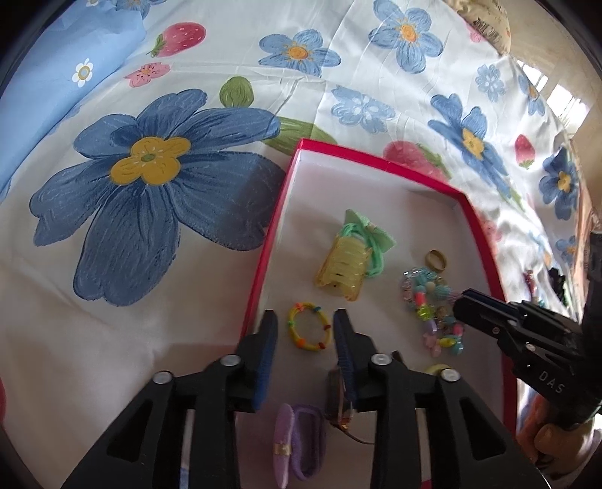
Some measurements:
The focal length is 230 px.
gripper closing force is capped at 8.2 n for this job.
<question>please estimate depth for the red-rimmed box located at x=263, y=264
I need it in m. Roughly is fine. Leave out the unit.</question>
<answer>0.13</answer>
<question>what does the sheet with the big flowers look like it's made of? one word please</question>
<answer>fabric</answer>
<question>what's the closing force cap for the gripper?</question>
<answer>the closing force is capped at 8.2 n.</answer>
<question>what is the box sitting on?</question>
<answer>a floral-print sheet</answer>
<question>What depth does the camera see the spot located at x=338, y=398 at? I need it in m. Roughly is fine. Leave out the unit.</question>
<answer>0.11</answer>
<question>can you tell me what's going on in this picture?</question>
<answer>black gripper jaws are held over a shallow box of small accessories, including a beaded bracelet and a yellow and green hair clip, on a floral sheet.</answer>
